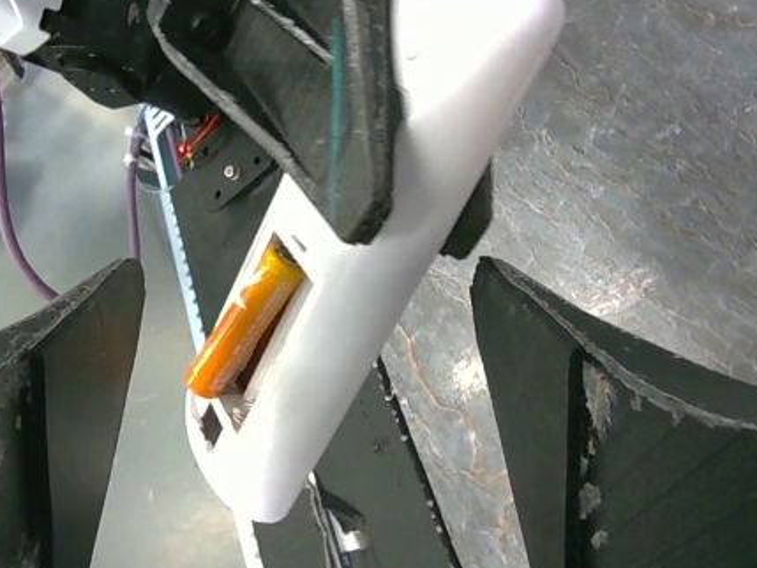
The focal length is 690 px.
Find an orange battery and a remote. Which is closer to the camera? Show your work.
Orange battery: pixel (247, 323), depth ≈ 16.1 cm
Remote: pixel (443, 113), depth ≈ 12.6 cm
Depths: 12.6 < 16.1
Closer to the camera: remote
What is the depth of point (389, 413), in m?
0.35
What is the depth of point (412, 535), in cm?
33.0
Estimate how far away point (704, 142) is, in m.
0.29
